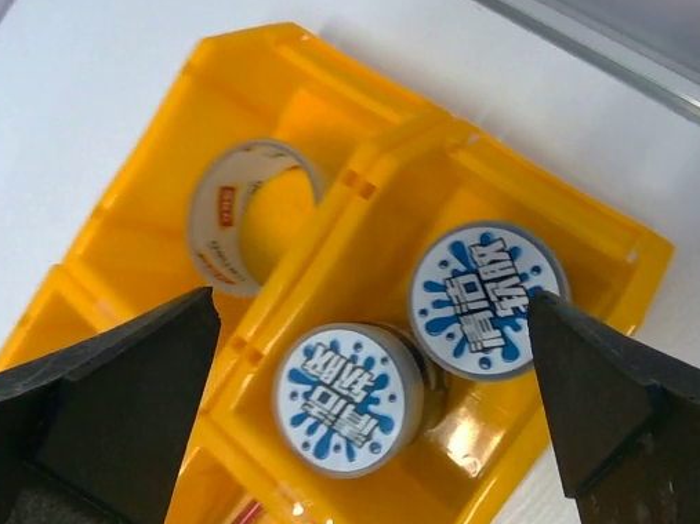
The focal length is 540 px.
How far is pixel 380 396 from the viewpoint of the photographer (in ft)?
0.724

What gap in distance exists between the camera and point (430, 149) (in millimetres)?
237

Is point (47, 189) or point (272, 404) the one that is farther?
point (47, 189)

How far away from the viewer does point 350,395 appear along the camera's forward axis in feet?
0.741

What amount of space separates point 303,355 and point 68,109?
1.012ft

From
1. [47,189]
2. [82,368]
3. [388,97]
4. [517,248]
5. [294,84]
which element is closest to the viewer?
[82,368]

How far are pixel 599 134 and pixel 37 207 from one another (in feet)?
1.287

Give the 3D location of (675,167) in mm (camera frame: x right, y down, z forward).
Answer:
(158, -46, 249)

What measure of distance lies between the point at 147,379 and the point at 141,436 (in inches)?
0.43

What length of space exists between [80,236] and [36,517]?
9.33 inches

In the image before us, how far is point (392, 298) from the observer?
284mm

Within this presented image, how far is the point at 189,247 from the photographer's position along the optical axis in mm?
298

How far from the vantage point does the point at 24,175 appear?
0.428m

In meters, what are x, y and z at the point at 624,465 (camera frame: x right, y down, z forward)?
(0.045, 0.033, 0.086)

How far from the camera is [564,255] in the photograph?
0.250m

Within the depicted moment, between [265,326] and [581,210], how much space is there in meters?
0.148

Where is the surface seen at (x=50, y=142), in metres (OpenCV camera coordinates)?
(-0.227, -0.091, 0.422)

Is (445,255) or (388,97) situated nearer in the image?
(445,255)

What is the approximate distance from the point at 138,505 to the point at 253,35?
0.811 ft

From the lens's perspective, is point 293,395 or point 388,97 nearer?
point 293,395

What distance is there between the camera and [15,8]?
45.8 cm

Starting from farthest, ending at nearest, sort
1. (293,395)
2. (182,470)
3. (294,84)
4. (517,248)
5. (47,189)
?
1. (47,189)
2. (294,84)
3. (182,470)
4. (293,395)
5. (517,248)

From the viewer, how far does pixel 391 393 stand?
0.219 m
